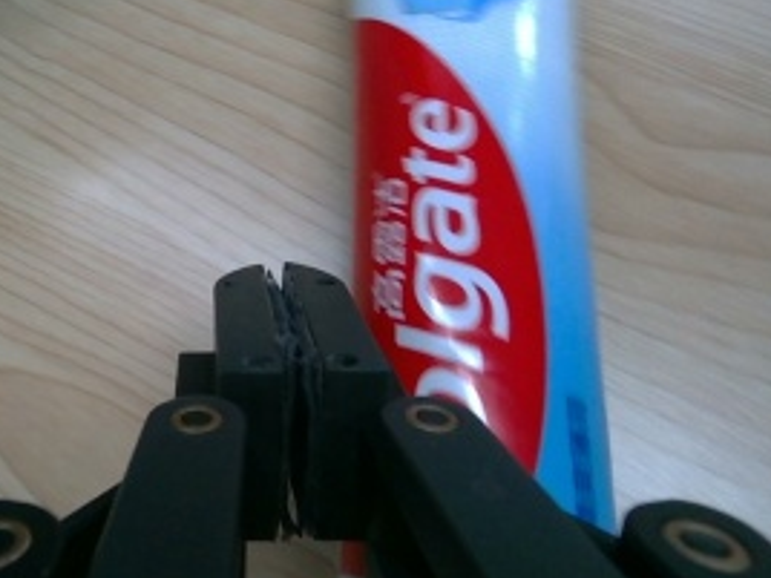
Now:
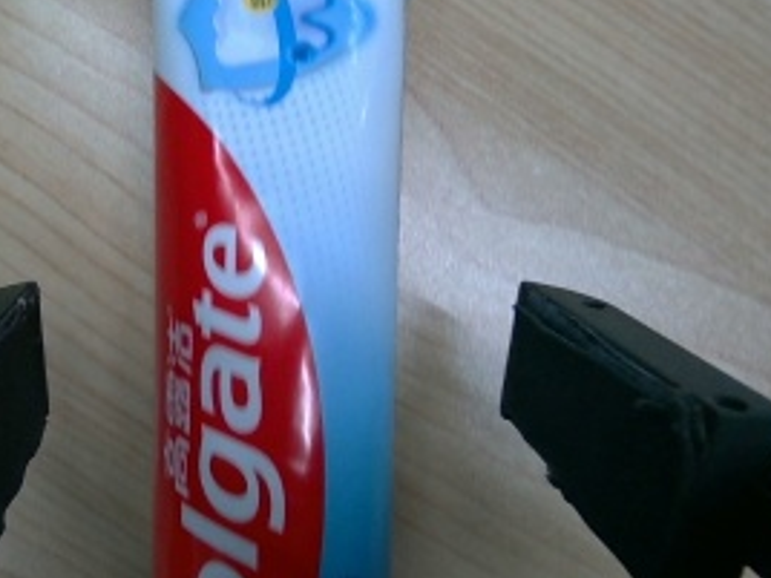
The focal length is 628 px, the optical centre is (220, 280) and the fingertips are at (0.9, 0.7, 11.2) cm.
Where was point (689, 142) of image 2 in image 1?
out of view
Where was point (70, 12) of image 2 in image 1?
[258, 27]
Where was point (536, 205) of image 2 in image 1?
[701, 134]
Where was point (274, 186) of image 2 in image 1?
[477, 73]
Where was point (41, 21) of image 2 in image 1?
[233, 35]
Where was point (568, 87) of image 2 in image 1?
[713, 42]
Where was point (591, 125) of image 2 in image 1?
[741, 68]
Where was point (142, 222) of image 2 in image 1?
[331, 176]
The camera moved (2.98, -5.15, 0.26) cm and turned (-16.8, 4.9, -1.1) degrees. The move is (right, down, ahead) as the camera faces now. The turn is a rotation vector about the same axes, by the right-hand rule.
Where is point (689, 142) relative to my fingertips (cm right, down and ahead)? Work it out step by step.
In image 1: out of view, so can't triangulate
Depth ≈ 12.1 cm
Right of the camera = (x − centre x) × depth ÷ focal length = (689 − 220) × 12.1 ÷ 628 = 9.0 cm
Down from the camera = (y − centre y) × depth ÷ focal length = (142 − 280) × 12.1 ÷ 628 = -2.7 cm
Offset = (right, down, depth) − fingertips = (9.0, -2.7, 12.1) − (0.9, 0.7, 11.2) = (8.1, -3.4, 0.9) cm
Between the fingers? no
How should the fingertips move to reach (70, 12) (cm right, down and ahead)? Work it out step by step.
In image 1: (258, 27)
Lens distortion: small
Without the rotation = (258, 27) rotated by (16.8, -4.9, 1.1) degrees = (214, -223)
Disparity in y = -223 − 12 = -235 px
Pixels from centre = -223 − 280 = -503 px
Depth = (focal length × move down − pixels from centre × move ahead) ÷ disparity = (628 × (-5.15) − (-503) × 0.26) ÷ (-235) = (-3234.2 − (-130.78)) ÷ (-235) = -3103.42 ÷ (-235) = 13.2 cm
Right of the camera = (x − centre x) × depth ÷ focal length = (70 − 220) × 13.2 ÷ 628 = -3.2 cm
Down from the camera = (y − centre y) × depth ÷ focal length = (12 − 280) × 13.2 ÷ 628 = -5.6 cm
Offset = (right, down, depth) − fingertips = (-3.2, -5.6, 13.2) − (0.9, 0.7, 11.2) = (-4.1, -6.3, 2.0) cm
Between the fingers? no
